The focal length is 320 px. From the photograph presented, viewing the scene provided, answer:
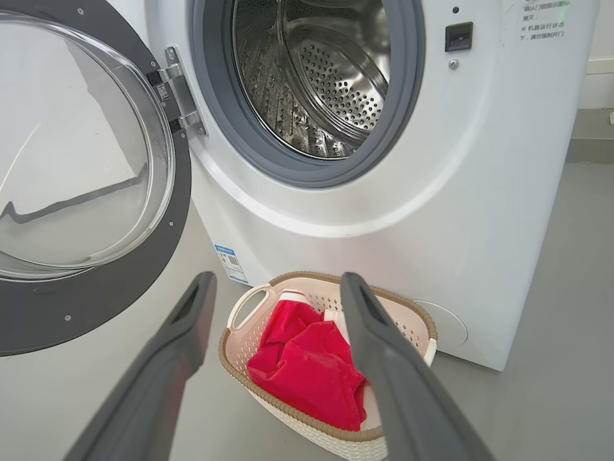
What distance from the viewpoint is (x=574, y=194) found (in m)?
0.82

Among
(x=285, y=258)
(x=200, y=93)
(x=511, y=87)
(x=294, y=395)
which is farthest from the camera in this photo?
(x=285, y=258)

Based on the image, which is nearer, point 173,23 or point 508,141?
point 508,141

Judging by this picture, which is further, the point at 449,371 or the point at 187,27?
the point at 449,371

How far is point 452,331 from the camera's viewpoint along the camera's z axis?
0.48 m

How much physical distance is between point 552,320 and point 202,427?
1.997 feet

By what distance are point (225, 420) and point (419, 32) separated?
0.59 metres

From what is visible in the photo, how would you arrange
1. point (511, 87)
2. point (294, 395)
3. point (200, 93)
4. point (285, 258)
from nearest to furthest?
point (511, 87) → point (294, 395) → point (200, 93) → point (285, 258)

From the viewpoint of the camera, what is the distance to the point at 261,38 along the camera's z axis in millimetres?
602

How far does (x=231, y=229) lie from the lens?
64.3cm

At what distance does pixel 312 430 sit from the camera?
0.37 metres

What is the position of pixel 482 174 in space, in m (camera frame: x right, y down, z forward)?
(0.174, -0.056, 0.335)

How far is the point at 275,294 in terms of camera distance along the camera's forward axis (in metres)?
0.57

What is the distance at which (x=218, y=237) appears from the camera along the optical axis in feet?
2.26

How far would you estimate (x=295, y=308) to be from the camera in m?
0.51

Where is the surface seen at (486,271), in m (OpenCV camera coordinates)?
(0.209, 0.048, 0.396)

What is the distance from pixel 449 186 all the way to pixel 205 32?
1.262 ft

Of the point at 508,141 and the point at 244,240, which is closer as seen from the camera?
the point at 508,141

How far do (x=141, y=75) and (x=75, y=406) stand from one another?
2.114ft

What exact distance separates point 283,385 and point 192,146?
42.5 centimetres

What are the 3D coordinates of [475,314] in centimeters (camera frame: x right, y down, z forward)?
(22.0, 11.1, 44.2)

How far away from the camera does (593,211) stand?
75.6 cm

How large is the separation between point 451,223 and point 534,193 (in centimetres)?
8.5
